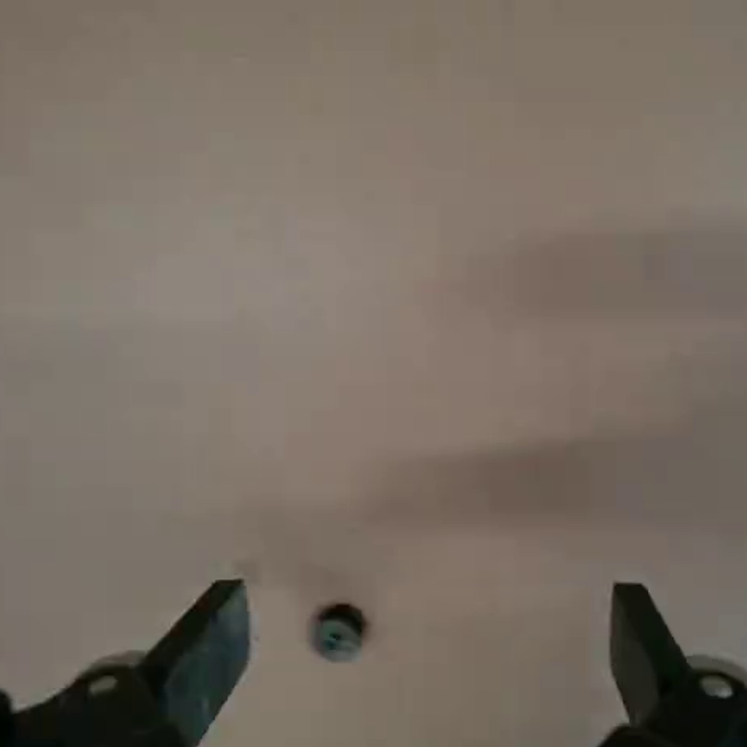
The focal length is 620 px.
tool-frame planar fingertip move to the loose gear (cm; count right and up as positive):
-5, -6
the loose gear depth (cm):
26
